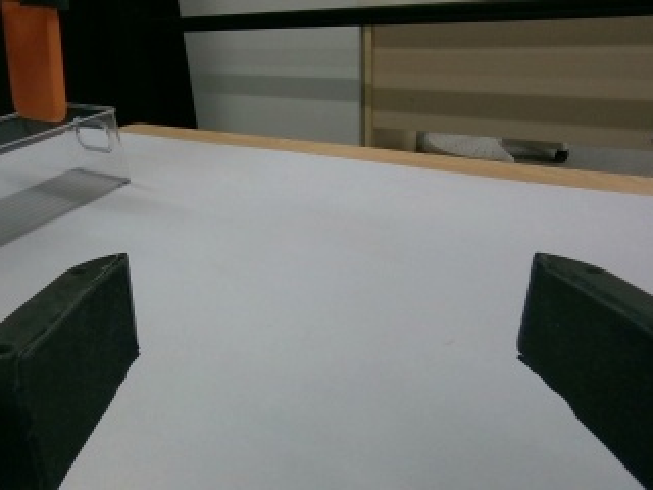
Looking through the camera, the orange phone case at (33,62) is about 0.354 m away.
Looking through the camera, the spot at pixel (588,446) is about 0.182 m away.
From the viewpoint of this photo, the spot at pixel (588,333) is 0.086 m away.
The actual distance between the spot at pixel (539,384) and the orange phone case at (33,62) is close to 0.433 m.
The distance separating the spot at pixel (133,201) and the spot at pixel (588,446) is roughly 0.371 m.
